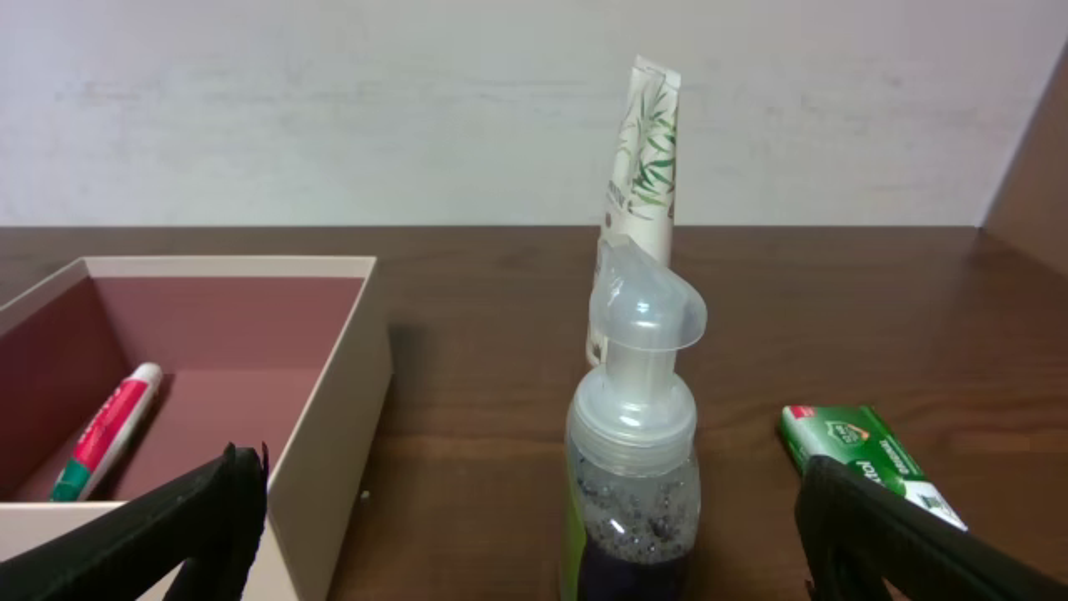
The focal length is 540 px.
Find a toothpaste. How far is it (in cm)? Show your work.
Location: (105, 436)
Edges: (90, 422), (124, 446)
Size in the image = √((124 - 90)² + (446 - 422)²) = 42 px
True size ≈ 2.4 cm
Depth = focal length × true size / size in the image = 540 × 2.4 / 42 = 30.9 cm
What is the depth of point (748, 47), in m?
0.53
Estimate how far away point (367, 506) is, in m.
0.29
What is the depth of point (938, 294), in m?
0.49
